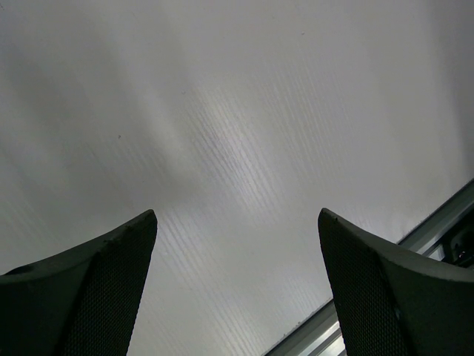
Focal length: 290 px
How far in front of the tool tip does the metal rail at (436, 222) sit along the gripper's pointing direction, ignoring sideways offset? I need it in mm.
It's 100 millimetres.
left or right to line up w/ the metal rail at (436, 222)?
The answer is right.
